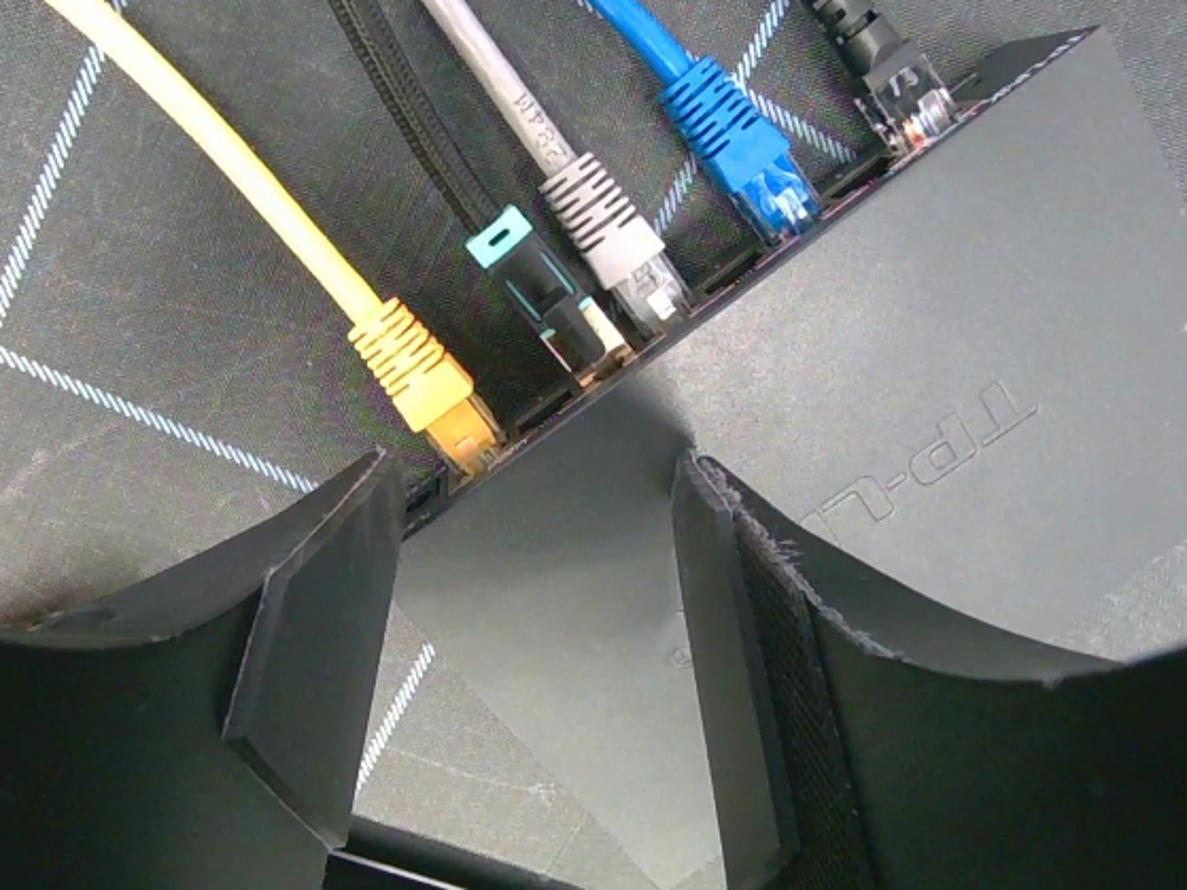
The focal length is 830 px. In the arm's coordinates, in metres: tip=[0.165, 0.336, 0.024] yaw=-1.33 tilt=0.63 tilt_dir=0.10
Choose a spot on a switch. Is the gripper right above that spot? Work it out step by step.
Switch: pixel (886, 423)
Where the gripper would land: (533, 480)
Error right in the picture ≈ 0.065 m
Error up in the picture ≈ 0.009 m
Picture right, in the arm's axes = (cos(yaw), sin(yaw)) = (cos(-1.33), sin(-1.33)) = (0.238, -0.971)
Picture up, in the arm's axes = (-sin(yaw), cos(yaw)) = (0.971, 0.238)
Move = error right × picture right + error up × picture up = 0.065 × (0.238, -0.971) + 0.009 × (0.971, 0.238) = (0.024, -0.061) m
Target = tip + move = (0.165, 0.336) + (0.024, -0.061) = (0.189, 0.275) m
Distance to move = √(0.024² + (-0.061)²) = 0.066 m
Lined up (within 0.02 m)? 0.066 ≥ 0.02, so no
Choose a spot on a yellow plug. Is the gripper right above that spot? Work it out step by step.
Yellow plug: pixel (415, 379)
Where the gripper would land: (533, 480)
Error right in the picture ≈ -0.021 m
Error up in the picture ≈ 0.018 m
Picture right, in the arm's axes = (cos(yaw), sin(yaw)) = (cos(-1.33), sin(-1.33)) = (0.238, -0.971)
Picture up, in the arm's axes = (-sin(yaw), cos(yaw)) = (0.971, 0.238)
Move = error right × picture right + error up × picture up = -0.021 × (0.238, -0.971) + 0.018 × (0.971, 0.238) = (0.012, 0.025) m
Target = tip + move = (0.165, 0.336) + (0.012, 0.025) = (0.177, 0.361) m
Distance to move = √(0.012² + 0.025²) = 0.028 m
Lined up (within 0.02 m)? 0.028 ≥ 0.02, so no
